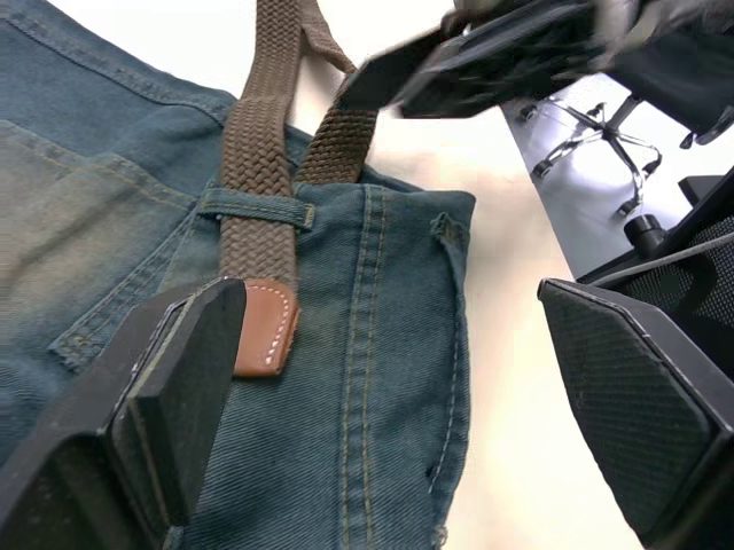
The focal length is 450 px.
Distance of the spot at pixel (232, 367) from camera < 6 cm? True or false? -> False.
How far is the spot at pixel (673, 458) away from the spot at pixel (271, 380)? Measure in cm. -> 13.0
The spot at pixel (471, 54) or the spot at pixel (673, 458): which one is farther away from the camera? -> spot at pixel (471, 54)
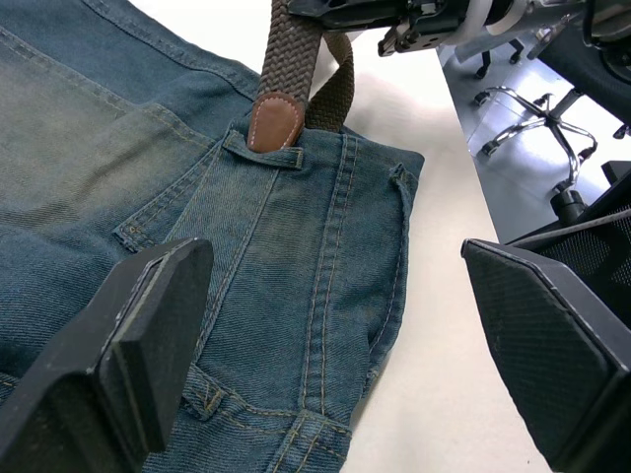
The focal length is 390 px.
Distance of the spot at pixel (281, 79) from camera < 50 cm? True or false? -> True.
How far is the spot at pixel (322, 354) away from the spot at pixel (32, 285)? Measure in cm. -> 13.1
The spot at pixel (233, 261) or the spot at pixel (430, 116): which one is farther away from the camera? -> spot at pixel (430, 116)
